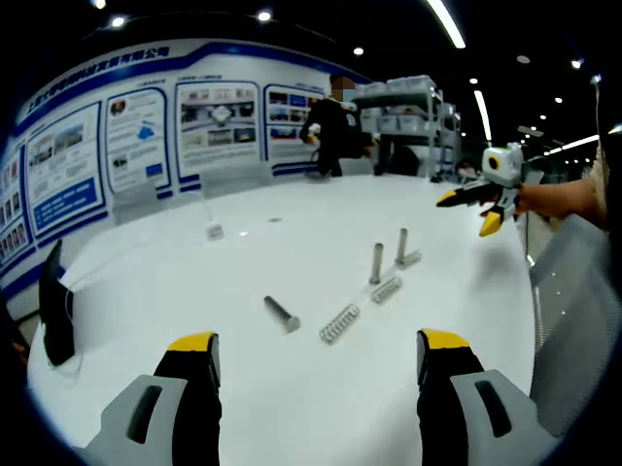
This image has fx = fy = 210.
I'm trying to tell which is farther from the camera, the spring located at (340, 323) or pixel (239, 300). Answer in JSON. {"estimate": "pixel (239, 300)"}
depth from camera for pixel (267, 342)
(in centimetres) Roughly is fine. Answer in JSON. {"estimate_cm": 19}
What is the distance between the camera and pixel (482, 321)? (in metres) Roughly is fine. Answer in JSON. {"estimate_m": 0.17}
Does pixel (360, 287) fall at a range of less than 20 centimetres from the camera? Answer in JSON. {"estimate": false}
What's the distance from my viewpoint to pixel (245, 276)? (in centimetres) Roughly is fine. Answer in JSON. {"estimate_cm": 30}
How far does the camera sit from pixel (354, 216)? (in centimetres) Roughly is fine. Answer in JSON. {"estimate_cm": 55}
